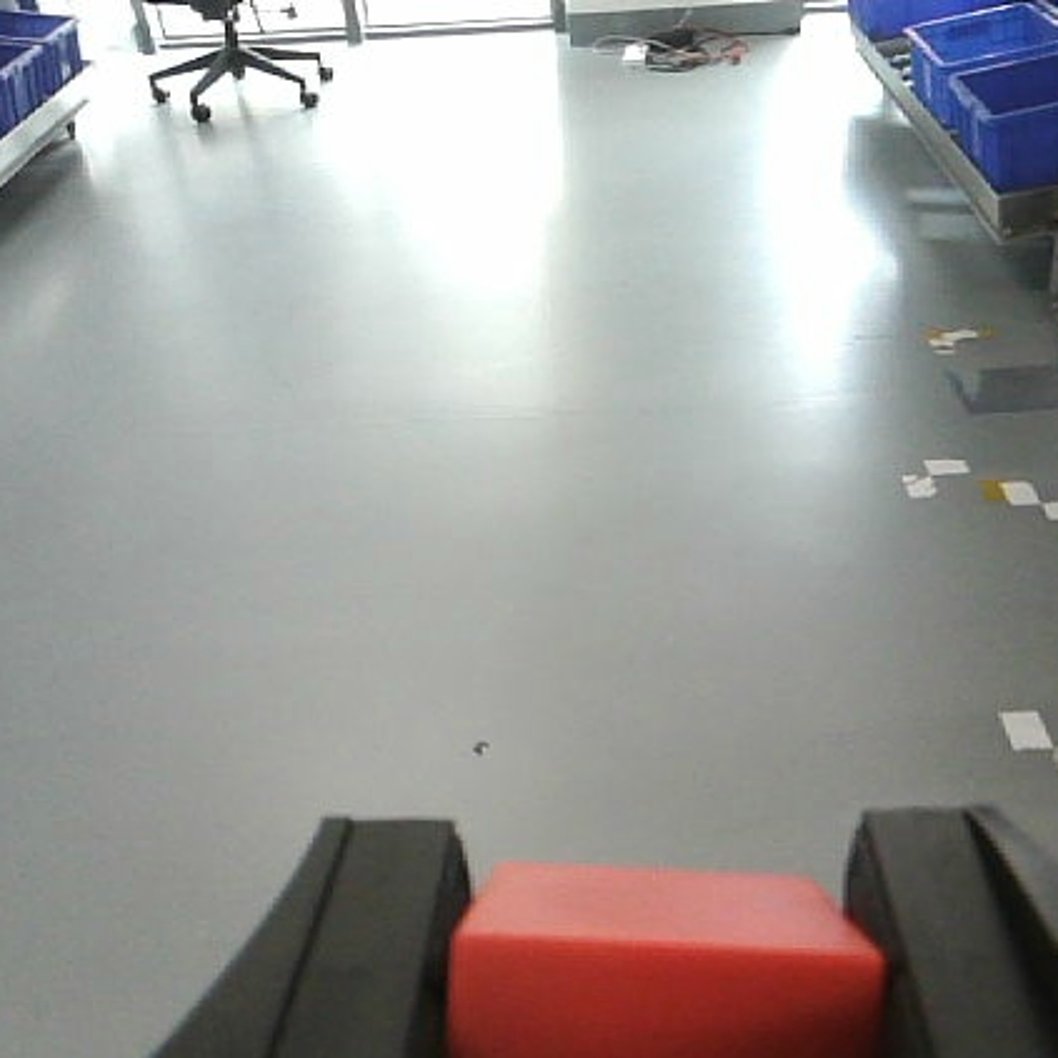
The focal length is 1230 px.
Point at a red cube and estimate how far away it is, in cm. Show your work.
Position in the image: (666, 1031)
Opposite edges: (451, 1031), (876, 1031)
Span in the image = 876 - 451 = 425 px
Real span ≈ 3.2 cm
Distance from the camera = focal length * real span / span in the image = 1230 * 3.2 / 425 = 9.3 cm
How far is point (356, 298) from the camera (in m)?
2.788
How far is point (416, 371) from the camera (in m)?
2.462
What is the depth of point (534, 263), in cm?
291.4
